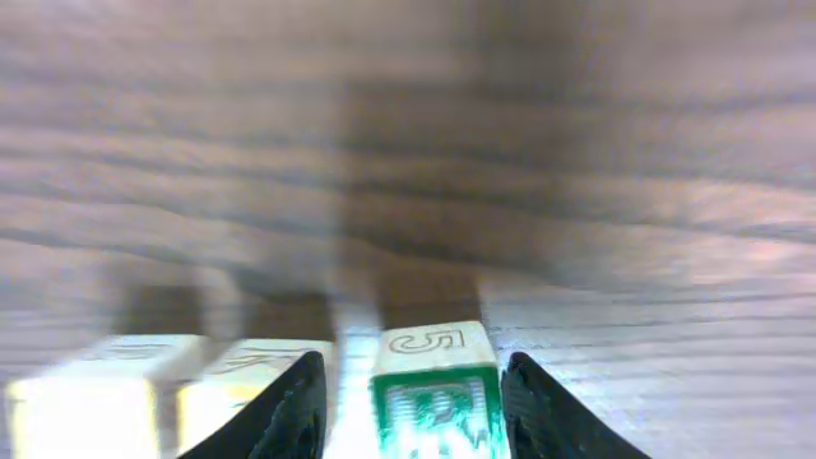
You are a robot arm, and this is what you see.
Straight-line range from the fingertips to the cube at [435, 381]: 11 millimetres.
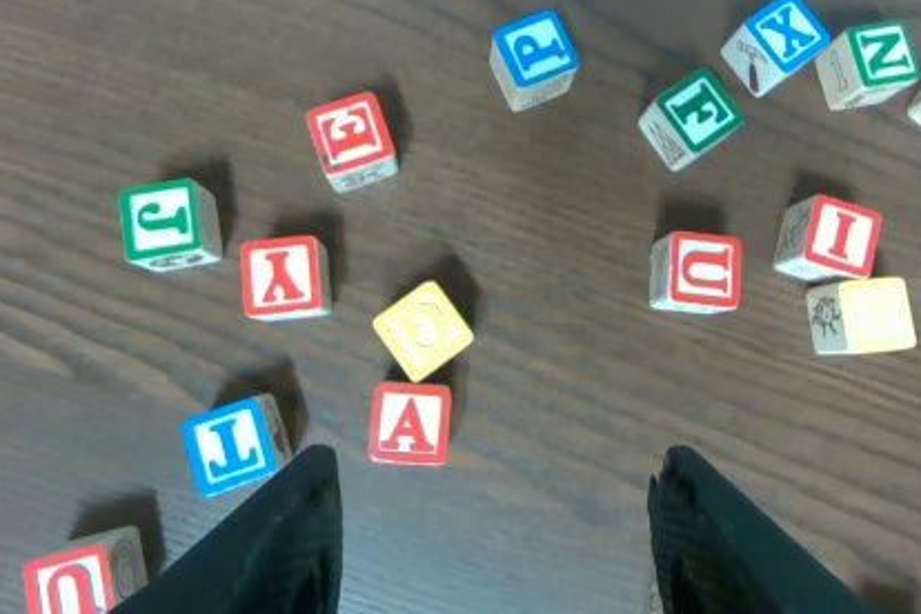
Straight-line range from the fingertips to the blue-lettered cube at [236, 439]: 209 millimetres.
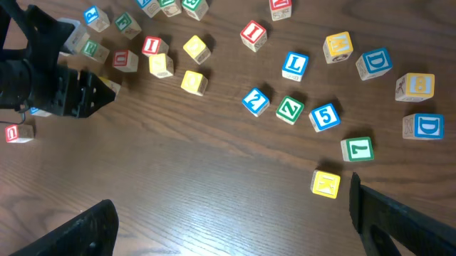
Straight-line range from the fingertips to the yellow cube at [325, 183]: 250 millimetres.
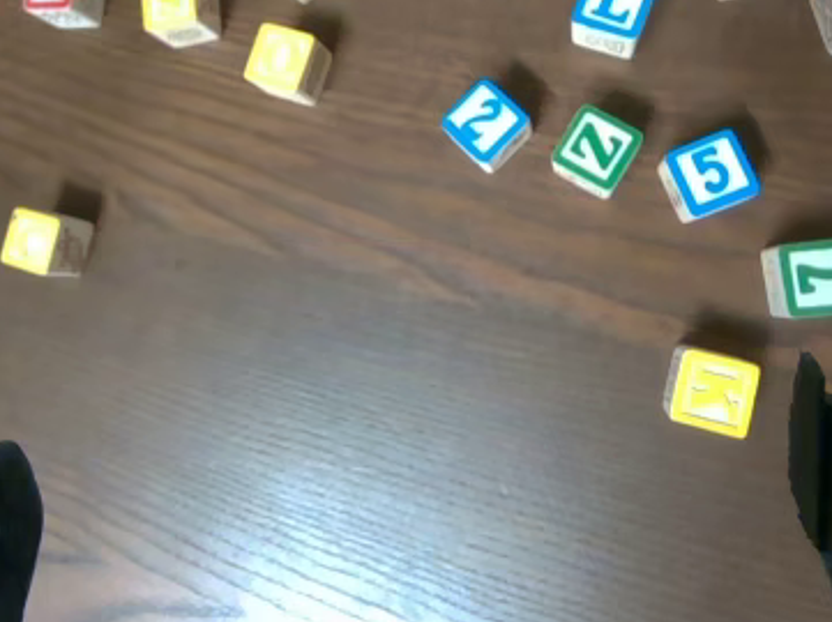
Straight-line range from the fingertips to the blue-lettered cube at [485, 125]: 257 millimetres.
